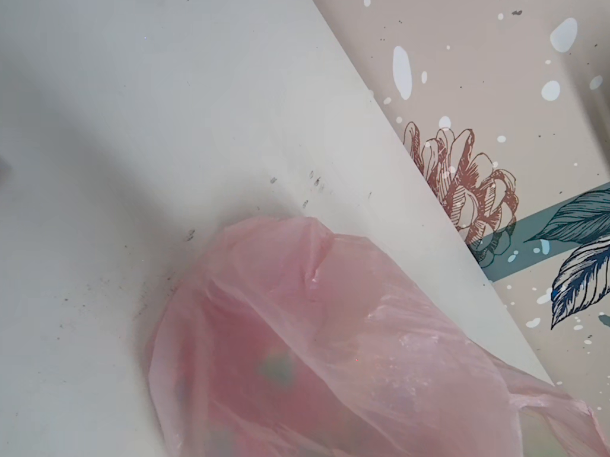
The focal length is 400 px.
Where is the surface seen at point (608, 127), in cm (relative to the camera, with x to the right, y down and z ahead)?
(40.2, -12.5, 48.9)

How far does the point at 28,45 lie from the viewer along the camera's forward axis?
29.5 centimetres

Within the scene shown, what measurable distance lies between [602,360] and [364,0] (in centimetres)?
70.8

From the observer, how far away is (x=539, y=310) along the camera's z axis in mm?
668

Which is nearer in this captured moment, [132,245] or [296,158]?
[132,245]

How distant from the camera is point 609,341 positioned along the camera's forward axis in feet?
2.097

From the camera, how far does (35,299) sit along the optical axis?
0.242m

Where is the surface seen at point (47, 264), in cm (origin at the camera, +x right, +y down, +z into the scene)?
(-14.5, 2.1, 25.2)

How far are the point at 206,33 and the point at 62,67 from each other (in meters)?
0.142

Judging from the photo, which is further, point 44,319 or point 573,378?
point 573,378

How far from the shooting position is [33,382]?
0.743ft

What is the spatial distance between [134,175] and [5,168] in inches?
2.75

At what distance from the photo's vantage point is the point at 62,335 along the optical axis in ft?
0.796

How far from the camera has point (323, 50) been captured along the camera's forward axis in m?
0.537

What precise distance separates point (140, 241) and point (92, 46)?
13.9 cm

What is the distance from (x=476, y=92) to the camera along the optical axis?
0.541 metres

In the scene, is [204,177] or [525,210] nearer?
[204,177]

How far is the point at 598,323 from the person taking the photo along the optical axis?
2.070 feet

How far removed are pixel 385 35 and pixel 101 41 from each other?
364 millimetres

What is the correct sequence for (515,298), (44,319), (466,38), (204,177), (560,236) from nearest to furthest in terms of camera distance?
(44,319) → (204,177) → (466,38) → (560,236) → (515,298)

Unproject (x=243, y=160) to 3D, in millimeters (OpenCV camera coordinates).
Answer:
(-52, -56, 381)

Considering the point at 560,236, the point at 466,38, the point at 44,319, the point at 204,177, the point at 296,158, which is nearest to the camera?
the point at 44,319

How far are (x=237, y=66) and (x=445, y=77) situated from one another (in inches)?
11.60
